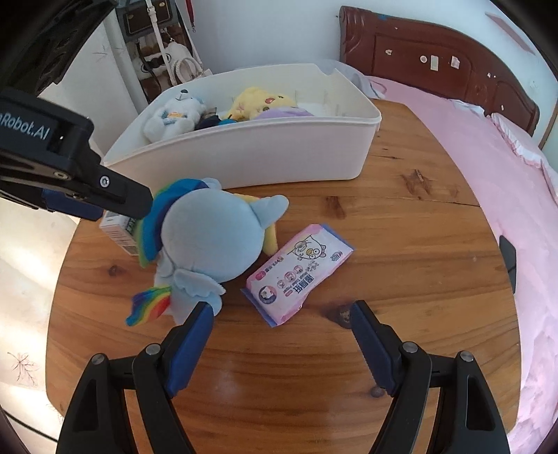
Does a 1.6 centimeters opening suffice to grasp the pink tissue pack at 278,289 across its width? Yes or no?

No.

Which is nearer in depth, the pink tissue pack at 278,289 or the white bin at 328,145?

The pink tissue pack.

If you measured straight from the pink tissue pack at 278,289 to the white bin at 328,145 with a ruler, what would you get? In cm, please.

About 14.0 centimeters.

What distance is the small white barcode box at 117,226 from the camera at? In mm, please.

About 158 millimeters.

